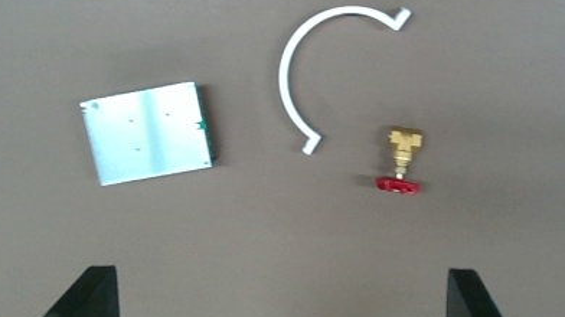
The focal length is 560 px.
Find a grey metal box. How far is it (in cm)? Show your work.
Location: (149, 133)
Edge pixels: (90, 144), (205, 123)
Apparent size = sqrt((205 - 90)^2 + (144 - 123)^2) = 117 px
True size: about 13.3 cm
Distance from the camera = focal length * true size / apparent size = 560 * 13.3 / 117 = 63.7 cm
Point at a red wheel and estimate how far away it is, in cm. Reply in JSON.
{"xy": [398, 186], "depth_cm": 62.5}
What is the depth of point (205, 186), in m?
0.67
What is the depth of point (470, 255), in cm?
67.6
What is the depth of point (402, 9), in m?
0.64
